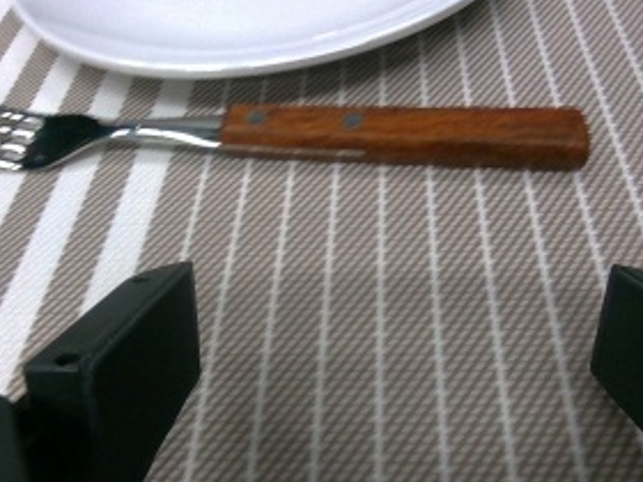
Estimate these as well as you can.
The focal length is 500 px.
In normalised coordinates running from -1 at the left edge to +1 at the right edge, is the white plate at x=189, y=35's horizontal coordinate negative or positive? Negative
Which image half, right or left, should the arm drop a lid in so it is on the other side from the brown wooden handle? Left
